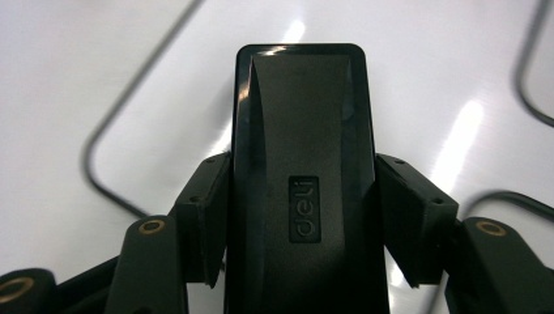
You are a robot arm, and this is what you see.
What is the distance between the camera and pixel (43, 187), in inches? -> About 5.2in from the camera.
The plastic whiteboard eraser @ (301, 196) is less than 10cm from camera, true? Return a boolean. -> True
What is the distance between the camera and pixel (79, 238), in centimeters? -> It's roughly 12.5cm from the lens.
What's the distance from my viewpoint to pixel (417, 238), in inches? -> Looks like 2.6in.
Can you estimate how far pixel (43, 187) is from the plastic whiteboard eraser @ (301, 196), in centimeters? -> Best guess: 12.8cm.
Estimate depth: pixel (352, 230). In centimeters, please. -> Looks like 7.7cm.
